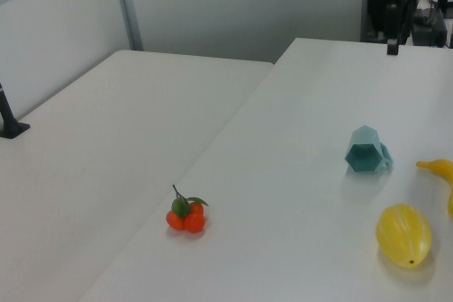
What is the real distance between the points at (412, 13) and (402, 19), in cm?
5.2
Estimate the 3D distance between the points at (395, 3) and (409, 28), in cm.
11.5
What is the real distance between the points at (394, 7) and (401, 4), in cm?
1.9
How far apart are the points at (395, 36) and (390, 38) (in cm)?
1.1
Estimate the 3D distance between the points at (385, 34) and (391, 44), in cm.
3.4
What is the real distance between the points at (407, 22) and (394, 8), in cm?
12.6
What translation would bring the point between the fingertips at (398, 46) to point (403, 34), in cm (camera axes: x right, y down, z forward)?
1.6, -3.1, 2.6
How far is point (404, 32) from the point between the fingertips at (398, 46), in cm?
4.5
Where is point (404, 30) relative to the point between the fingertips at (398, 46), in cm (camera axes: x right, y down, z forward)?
1.8, -3.9, 1.9
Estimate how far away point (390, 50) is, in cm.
107.5
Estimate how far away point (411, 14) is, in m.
1.106
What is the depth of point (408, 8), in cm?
104.8
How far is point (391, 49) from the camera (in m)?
1.073
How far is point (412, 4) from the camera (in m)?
1.069
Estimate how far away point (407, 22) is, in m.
1.131
